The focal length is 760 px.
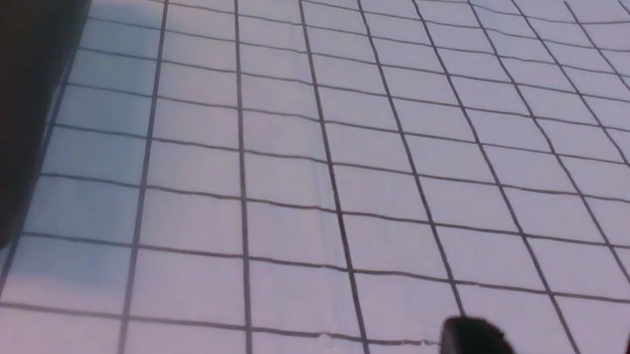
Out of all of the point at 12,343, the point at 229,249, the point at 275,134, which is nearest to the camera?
the point at 12,343

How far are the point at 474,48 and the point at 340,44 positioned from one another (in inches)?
4.38

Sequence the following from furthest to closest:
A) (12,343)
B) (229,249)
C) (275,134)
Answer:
(275,134)
(229,249)
(12,343)

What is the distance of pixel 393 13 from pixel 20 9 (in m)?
0.294

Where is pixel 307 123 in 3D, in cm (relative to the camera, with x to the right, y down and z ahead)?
(-0.4, -3.1, 43.6)

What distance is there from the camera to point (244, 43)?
1.625 ft

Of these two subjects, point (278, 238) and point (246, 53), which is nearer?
point (278, 238)

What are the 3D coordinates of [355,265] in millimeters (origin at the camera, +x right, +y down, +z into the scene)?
(19, 41, 350)

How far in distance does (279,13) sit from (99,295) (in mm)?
298

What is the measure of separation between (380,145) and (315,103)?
49mm

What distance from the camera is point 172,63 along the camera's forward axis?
0.456 metres

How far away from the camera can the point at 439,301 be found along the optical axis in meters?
0.343

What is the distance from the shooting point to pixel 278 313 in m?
0.316

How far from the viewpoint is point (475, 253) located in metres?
0.377

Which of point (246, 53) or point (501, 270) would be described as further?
point (246, 53)

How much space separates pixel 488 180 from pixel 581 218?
5.4 centimetres

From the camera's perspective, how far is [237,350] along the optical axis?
29.6 centimetres

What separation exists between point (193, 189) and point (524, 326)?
16.6cm

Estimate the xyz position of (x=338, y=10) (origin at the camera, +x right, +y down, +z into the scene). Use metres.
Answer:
(0.018, -0.126, 0.571)

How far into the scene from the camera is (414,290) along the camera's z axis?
1.134ft

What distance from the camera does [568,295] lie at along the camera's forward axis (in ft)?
1.205

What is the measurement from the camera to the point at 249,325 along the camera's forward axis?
12.10 inches

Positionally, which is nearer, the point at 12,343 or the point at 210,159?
the point at 12,343
